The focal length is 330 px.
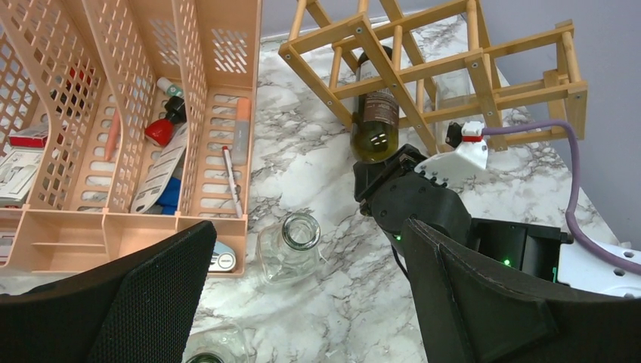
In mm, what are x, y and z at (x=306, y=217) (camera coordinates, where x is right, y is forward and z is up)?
(-13, 253, -25)

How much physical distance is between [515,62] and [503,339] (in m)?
0.862

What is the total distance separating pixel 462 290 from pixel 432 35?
78.5cm

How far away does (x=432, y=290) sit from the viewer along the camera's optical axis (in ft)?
0.369

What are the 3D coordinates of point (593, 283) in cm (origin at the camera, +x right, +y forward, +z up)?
(20.3, 24.4, -7.4)

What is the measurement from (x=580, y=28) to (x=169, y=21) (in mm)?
737

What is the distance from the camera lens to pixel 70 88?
1.463 feet

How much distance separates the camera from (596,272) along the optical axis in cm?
24.7

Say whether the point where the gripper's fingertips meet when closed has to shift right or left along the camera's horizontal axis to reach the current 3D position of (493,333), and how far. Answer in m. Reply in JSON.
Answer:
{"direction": "right", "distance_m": 0.046}

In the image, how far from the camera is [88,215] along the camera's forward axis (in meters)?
0.380

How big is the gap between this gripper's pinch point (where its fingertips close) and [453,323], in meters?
0.074

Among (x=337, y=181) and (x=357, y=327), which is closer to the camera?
(x=357, y=327)

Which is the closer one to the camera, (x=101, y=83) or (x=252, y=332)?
(x=252, y=332)

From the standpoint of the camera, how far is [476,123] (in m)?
0.342

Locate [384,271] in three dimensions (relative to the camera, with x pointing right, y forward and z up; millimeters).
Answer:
(96, 518, -135)

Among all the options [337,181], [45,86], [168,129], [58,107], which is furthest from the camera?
[337,181]

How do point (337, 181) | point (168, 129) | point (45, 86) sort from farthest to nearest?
point (337, 181), point (168, 129), point (45, 86)

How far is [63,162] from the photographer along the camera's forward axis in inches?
16.80

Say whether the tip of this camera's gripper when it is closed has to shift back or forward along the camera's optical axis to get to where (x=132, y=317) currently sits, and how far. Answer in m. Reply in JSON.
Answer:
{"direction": "back", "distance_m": 0.065}

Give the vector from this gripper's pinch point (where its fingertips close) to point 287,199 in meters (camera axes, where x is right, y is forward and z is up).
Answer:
(-0.050, 0.378, -0.003)

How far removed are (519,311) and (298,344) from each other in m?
0.441

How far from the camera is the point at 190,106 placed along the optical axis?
419 mm

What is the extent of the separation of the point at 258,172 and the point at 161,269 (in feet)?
1.445

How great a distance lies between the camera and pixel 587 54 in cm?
63.1

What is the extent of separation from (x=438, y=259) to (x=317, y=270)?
406 millimetres

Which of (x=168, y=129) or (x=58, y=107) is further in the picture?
(x=168, y=129)

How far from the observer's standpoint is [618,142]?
0.630 m
